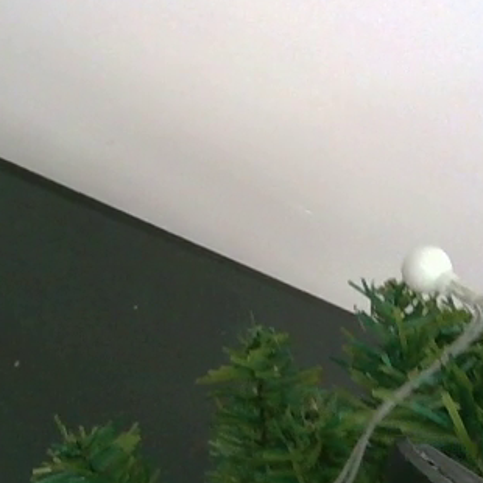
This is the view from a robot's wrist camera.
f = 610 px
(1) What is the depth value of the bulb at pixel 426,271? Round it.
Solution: That's 0.19 metres.
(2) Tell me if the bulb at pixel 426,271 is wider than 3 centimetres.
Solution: No.
